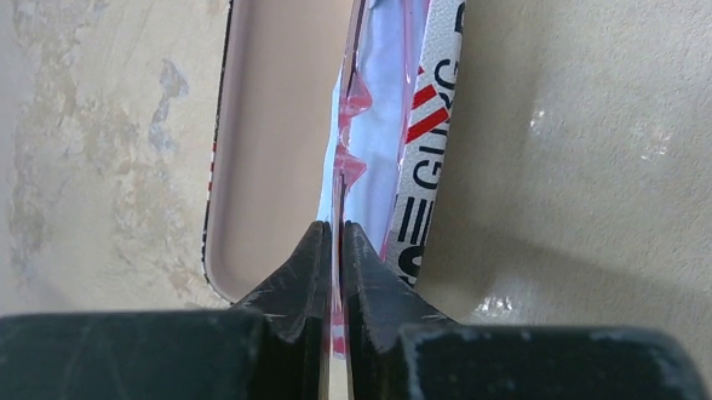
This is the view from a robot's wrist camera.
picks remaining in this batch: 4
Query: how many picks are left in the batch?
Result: 4 picks
Query: If the hand keeps moving straight where it points, how far until the fingertips are level with the open flag-print case seen at <269, 108>? Give it in cm. Leave out the unit.
Result: 7.1
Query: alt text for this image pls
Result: Black gripper reaching into an open case with printed lettering on its edge.
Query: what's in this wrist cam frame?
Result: A dark two-fingered gripper is over an open case with a beige interior and a light blue cloth, closing on what looks like a pair of pink-tinted glasses, on a worn, mottled surface.
Query: Hey, is the sunglasses seen at <366, 84> within 3 cm of your fingertips right now? Yes or no?
Result: no
Query: The open flag-print case seen at <269, 108> is on the left or the right of the end effector?
Result: left
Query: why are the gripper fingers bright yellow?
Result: They aren't yellow, they're black or dark grey.
